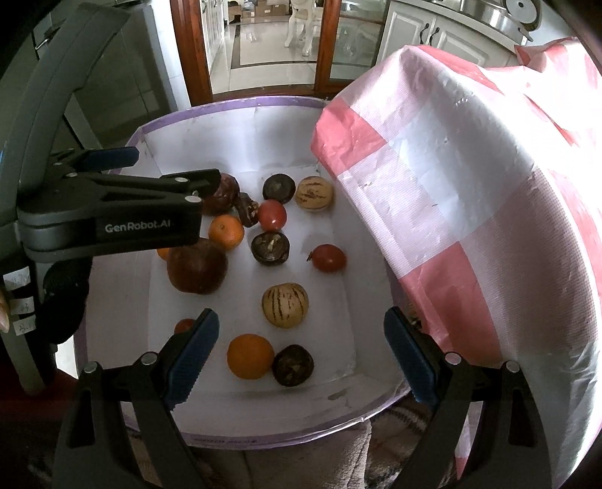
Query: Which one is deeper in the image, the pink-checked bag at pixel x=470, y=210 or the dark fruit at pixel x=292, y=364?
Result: The dark fruit
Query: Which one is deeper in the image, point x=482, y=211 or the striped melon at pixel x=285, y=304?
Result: The striped melon at pixel x=285, y=304
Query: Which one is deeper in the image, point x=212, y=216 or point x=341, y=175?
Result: Point x=212, y=216
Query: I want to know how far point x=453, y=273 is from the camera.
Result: 79 mm
